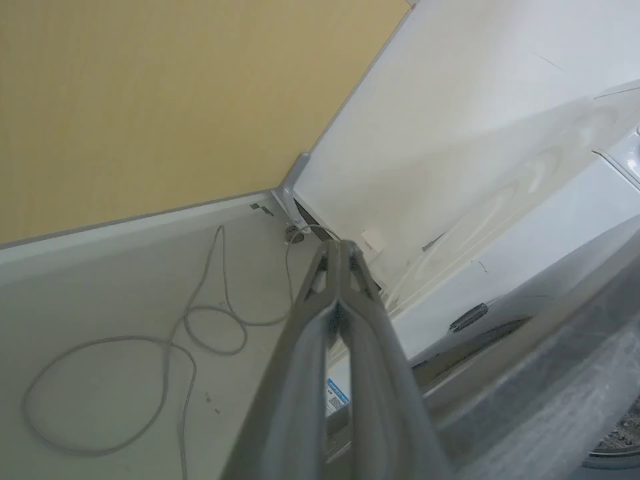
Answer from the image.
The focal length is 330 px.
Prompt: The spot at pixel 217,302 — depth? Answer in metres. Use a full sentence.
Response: The depth of the spot at pixel 217,302 is 0.830 metres.

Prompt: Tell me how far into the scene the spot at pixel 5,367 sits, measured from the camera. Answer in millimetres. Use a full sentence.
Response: Seen from the camera, the spot at pixel 5,367 lies at a depth of 535 millimetres.

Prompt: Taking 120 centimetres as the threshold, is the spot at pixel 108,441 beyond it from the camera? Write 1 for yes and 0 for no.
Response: 0

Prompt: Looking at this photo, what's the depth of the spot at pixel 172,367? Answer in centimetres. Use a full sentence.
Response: The spot at pixel 172,367 lies at roughly 67.8 centimetres from the camera.

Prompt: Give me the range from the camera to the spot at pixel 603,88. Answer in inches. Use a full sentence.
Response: In camera coordinates, the spot at pixel 603,88 has a depth of 25.4 inches.

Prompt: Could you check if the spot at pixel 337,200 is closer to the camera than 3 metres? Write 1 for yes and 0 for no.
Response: 1

